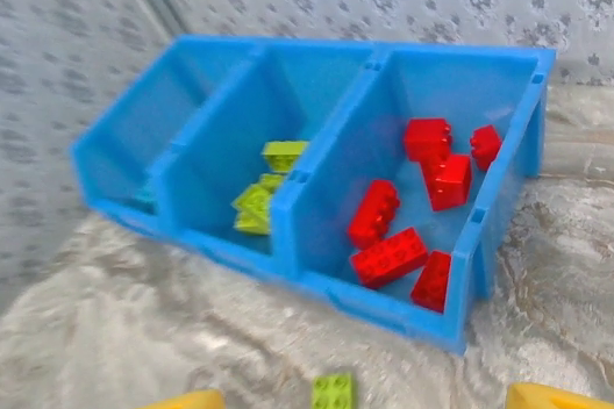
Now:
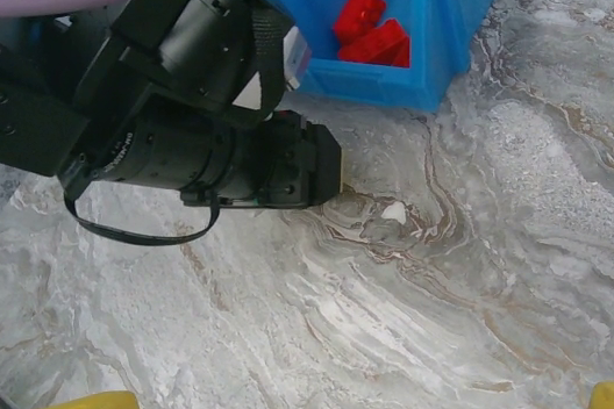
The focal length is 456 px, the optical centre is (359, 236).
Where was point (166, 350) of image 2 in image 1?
out of view
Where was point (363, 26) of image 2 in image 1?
[378, 230]
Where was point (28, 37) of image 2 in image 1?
moved
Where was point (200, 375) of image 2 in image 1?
out of view
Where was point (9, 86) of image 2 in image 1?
moved
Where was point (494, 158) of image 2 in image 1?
out of view
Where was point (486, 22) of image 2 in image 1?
[507, 239]
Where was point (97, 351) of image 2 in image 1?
out of view
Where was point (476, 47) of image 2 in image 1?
[498, 267]
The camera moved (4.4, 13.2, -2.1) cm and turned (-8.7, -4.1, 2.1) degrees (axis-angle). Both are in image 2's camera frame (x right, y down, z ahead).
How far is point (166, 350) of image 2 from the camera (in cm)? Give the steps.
Same point in image 1: out of view, so can't triangulate
Depth by eye ≈ 38.9 cm
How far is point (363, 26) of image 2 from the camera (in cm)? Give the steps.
Same point in image 1: (378, 230)
Lens distortion: small
Without the rotation = (378, 230) rotated by (8.7, 4.1, -2.1) degrees = (410, 159)
Disparity in y = 159 − 26 = 133 px
Pixels from centre = 159 − 236 = -77 px
Depth = (focal length × move down − pixels from centre × move ahead) / disparity = (456 × 13.2 − (-77) × (-2.1)) / 133 = (6019.2 − 161.7) / 133 = 5857.5 / 133 = 44.0 cm
